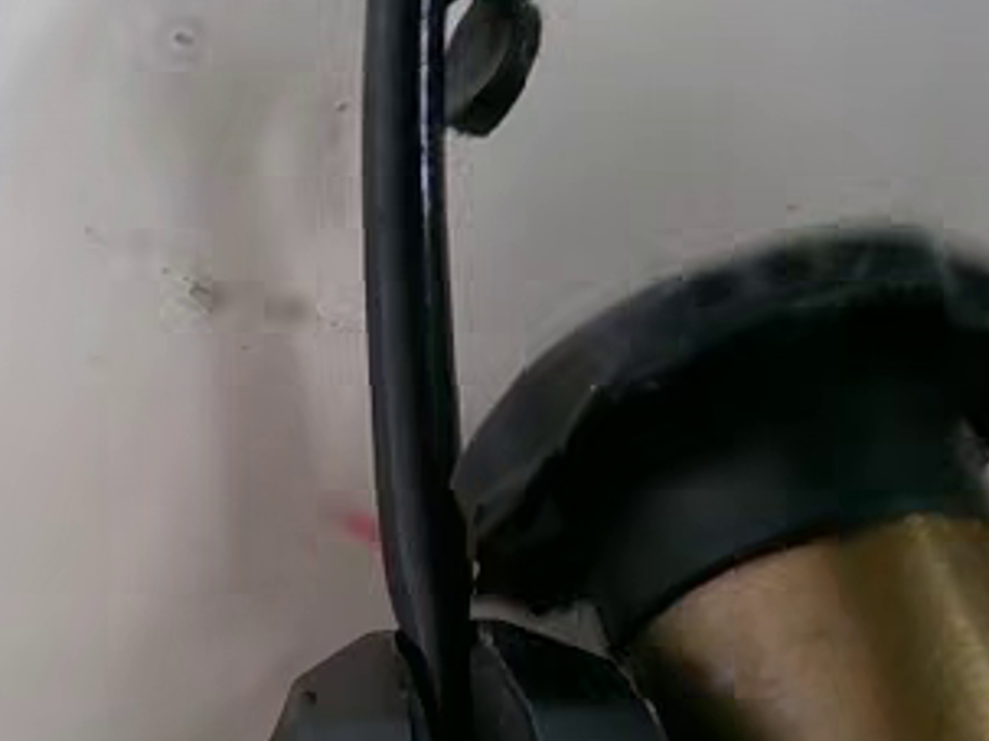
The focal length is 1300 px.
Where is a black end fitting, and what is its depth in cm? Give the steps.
Pixel: (798, 393)
Opposite edges: (705, 271), (796, 540)
Size in pixels = √((796 − 705)² + (540 − 271)²) = 284 px
Physical size ≈ 2.1 cm
Depth = focal length × physical size ÷ size in pixels = 1300 × 2.1 ÷ 284 = 9.6 cm
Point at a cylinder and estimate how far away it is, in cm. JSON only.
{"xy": [863, 674], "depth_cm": 8.5}
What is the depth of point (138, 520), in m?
0.115
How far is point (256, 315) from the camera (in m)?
0.128
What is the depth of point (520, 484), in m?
0.093
